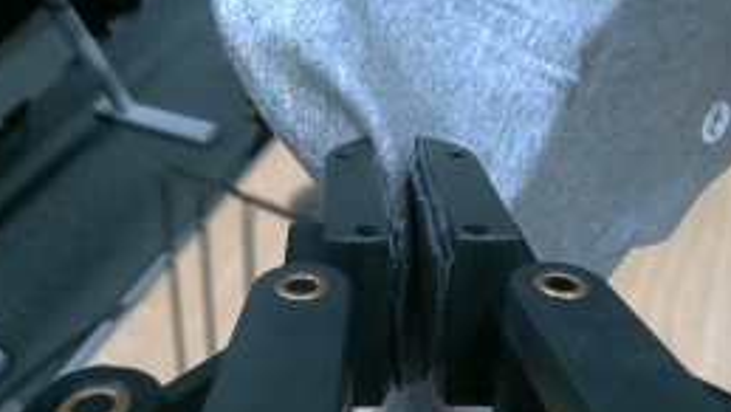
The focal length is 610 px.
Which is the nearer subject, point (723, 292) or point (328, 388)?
point (328, 388)

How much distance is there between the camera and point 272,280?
7.8cm

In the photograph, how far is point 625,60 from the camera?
17.8cm

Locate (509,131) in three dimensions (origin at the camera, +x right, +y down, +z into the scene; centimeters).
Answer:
(3.6, -1.9, 15.6)

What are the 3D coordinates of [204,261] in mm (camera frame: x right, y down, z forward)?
(-136, 47, 517)

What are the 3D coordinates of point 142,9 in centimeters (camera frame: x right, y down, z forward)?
(-87.4, -76.8, 236.9)

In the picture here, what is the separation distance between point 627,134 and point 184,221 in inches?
56.12

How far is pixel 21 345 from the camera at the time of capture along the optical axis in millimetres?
1362

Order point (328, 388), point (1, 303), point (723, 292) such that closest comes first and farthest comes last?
point (328, 388) → point (723, 292) → point (1, 303)

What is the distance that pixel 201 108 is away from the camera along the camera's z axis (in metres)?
1.826

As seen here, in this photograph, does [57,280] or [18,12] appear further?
[18,12]

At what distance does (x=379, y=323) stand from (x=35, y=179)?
76.78 inches

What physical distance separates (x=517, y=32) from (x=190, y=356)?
1.224 ft

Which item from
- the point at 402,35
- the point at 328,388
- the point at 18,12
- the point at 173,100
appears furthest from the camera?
the point at 173,100

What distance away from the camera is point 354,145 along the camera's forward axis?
121 millimetres

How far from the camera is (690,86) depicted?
20.3 cm

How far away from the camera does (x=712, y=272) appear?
0.404 meters

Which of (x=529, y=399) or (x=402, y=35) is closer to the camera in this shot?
(x=529, y=399)

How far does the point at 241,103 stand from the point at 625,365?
1.803m

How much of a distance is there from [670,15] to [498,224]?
135 mm

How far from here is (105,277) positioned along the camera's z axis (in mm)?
1446

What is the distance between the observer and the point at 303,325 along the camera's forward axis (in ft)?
0.229

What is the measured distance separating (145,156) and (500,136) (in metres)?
1.706
